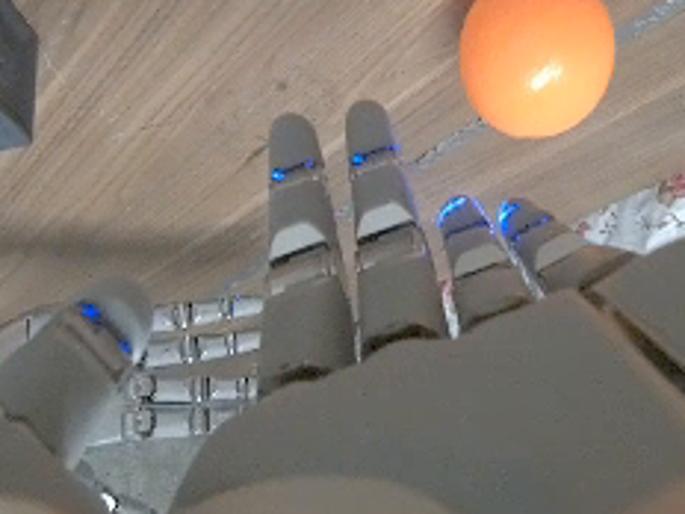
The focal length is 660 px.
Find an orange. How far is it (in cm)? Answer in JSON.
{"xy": [538, 31], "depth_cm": 29.7}
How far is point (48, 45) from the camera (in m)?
0.313
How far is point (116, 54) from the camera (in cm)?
32.8
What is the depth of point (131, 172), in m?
0.432
